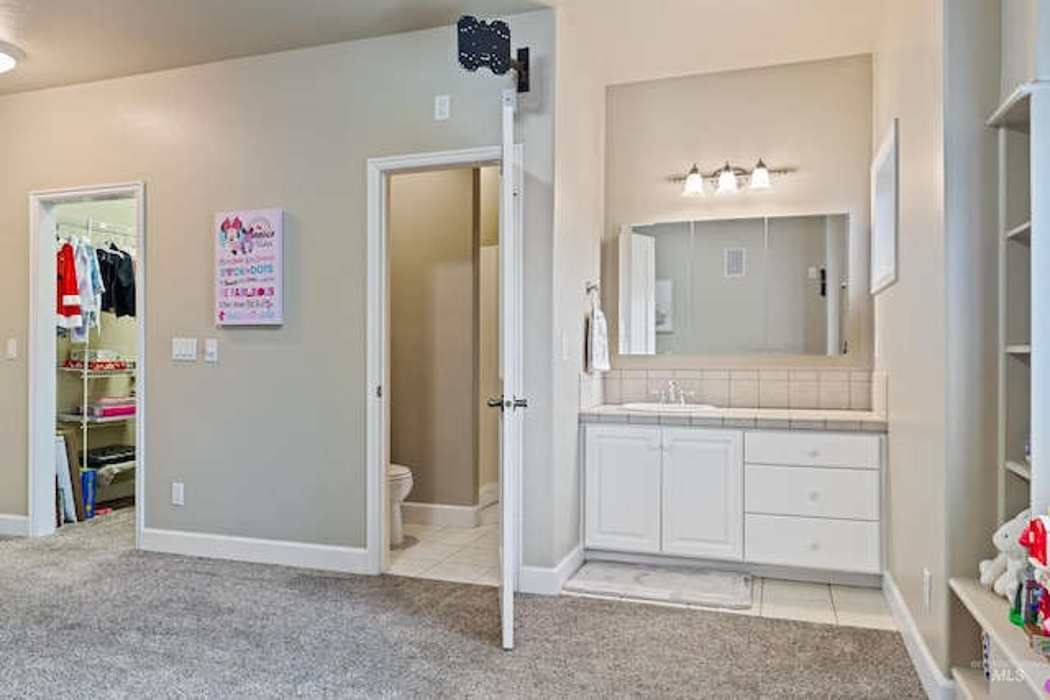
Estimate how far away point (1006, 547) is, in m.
1.79
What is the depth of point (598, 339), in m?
3.69
